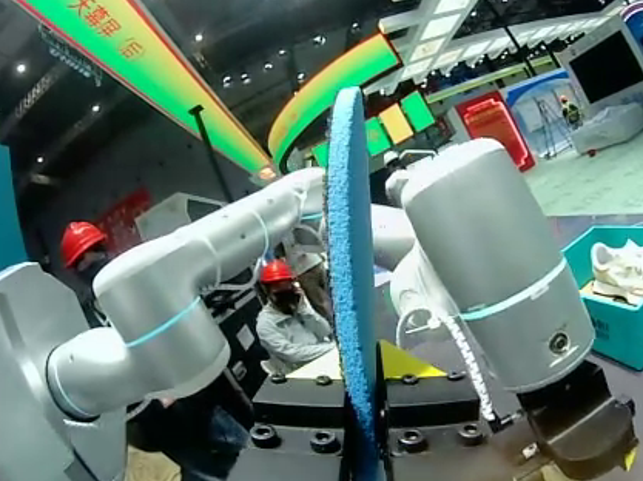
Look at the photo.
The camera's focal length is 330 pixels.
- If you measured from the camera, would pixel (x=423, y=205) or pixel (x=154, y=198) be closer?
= pixel (x=423, y=205)
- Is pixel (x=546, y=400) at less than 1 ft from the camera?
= yes
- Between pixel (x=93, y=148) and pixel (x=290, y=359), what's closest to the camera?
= pixel (x=290, y=359)
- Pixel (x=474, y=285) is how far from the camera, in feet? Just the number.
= 0.7
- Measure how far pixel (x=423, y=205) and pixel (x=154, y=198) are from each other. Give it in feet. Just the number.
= 25.8
